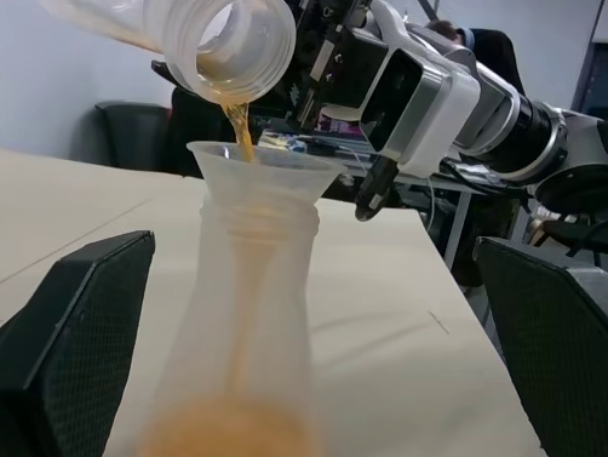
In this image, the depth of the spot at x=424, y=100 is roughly 20 centimeters.
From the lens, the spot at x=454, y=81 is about 20 centimeters away.
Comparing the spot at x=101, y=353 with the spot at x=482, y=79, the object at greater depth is the spot at x=482, y=79.
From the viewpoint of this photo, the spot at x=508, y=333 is 9 centimeters away.
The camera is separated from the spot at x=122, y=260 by 8 centimeters.
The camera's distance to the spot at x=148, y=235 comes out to 10 centimeters.
